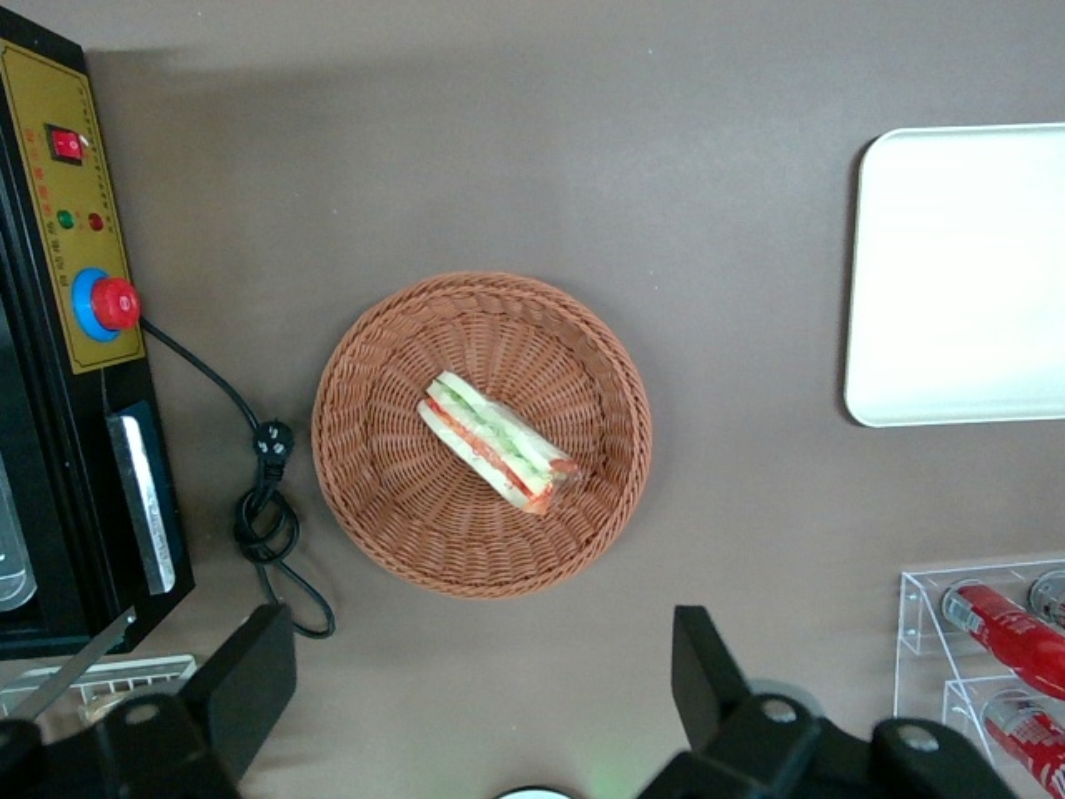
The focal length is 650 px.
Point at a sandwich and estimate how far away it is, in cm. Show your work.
Pixel: (478, 428)
Endpoints: (474, 468), (516, 414)
Apparent size = sqrt((516 - 474)**2 + (468 - 414)**2) = 68 px
Real size ~ 5.7 cm
Depth = focal length * real size / apparent size = 650 * 5.7 / 68 = 54.5 cm
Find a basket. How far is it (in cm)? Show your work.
Pixel: (511, 333)
Endpoints: (313, 435), (649, 435)
Apparent size = 649 - 313 = 336 px
Real size ~ 28.9 cm
Depth = focal length * real size / apparent size = 650 * 28.9 / 336 = 55.9 cm
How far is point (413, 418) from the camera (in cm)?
59.1
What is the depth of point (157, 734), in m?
0.098
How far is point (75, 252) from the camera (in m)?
0.491
